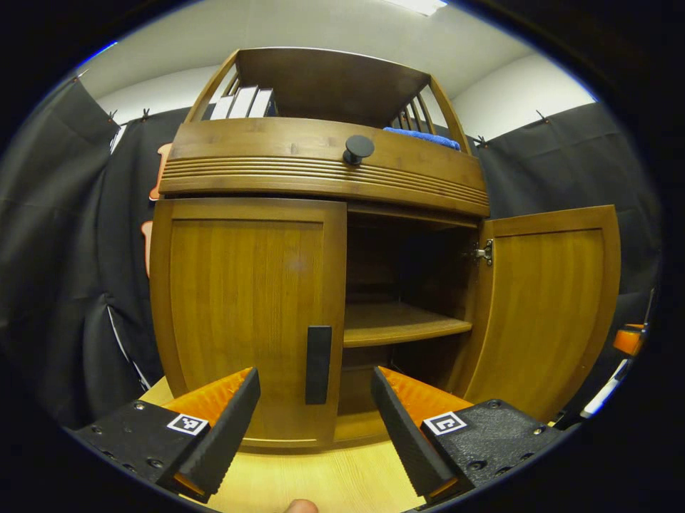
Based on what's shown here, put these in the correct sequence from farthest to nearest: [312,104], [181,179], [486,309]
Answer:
[312,104] > [486,309] > [181,179]

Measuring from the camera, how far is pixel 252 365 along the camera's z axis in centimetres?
27.6

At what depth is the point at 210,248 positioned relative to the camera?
260 mm

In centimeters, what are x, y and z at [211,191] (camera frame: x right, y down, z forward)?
(-17.2, -10.1, 25.7)

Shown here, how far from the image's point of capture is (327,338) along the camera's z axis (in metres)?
0.30

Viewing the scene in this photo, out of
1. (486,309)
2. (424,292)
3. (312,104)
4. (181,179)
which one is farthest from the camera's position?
(312,104)

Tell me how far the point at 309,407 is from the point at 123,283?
2.970 ft

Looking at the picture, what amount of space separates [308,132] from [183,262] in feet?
0.92

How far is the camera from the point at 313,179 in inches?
11.57

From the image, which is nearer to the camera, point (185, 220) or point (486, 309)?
point (185, 220)

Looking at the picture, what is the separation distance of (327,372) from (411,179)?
1.185 ft

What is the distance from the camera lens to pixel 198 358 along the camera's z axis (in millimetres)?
255

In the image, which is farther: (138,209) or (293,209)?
(138,209)

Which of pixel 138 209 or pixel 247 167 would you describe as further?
pixel 138 209

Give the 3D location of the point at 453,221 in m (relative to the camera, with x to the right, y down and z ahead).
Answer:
(0.203, -0.072, 0.377)

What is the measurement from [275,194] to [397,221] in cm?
23.6

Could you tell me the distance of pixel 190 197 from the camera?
0.26 meters

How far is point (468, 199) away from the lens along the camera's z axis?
1.191 feet

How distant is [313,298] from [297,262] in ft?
0.20

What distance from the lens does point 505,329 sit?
309mm

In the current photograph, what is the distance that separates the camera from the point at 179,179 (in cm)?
24.0

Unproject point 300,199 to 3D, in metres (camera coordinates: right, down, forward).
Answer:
(-0.056, -0.087, 0.293)

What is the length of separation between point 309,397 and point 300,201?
0.34 m
